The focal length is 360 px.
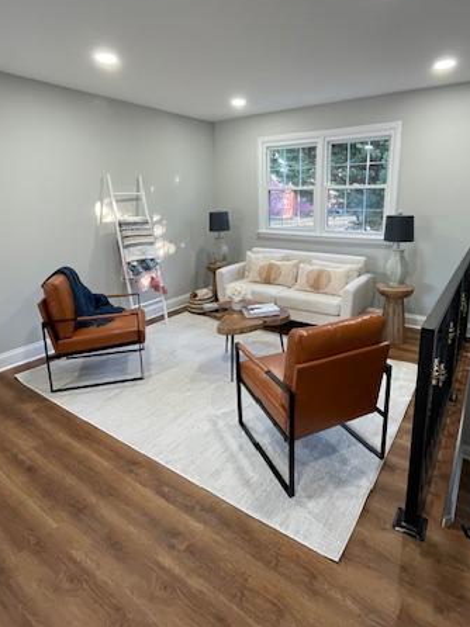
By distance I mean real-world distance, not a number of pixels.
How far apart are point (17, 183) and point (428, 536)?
4.19m

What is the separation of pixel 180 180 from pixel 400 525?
4726mm

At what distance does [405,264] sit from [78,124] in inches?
157

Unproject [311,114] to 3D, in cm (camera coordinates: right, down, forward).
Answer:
(102, -266, 445)

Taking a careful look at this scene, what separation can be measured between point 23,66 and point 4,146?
73 cm

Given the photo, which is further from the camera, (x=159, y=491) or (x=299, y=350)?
(x=159, y=491)

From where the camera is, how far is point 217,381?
3.36 meters

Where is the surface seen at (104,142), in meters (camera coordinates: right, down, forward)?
(-1.52, -2.04, 4.15)

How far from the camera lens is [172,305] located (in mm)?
5460

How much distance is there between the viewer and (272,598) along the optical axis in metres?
1.65

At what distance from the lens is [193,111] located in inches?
186

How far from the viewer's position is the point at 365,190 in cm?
438

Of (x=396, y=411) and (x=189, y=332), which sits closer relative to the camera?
(x=396, y=411)

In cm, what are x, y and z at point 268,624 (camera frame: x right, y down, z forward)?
(14, 119, 156)

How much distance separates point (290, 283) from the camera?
4.60 meters

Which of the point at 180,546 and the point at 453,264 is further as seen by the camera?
the point at 453,264

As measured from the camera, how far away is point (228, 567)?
1787mm

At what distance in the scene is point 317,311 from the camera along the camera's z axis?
4.08 meters

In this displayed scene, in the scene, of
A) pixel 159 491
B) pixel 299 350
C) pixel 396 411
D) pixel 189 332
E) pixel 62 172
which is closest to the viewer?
pixel 299 350

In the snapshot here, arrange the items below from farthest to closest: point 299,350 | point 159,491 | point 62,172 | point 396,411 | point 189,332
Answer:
point 189,332 → point 62,172 → point 396,411 → point 159,491 → point 299,350

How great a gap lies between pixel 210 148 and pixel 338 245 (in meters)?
2.61

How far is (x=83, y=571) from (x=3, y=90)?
12.5 feet

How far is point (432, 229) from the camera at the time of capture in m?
3.94
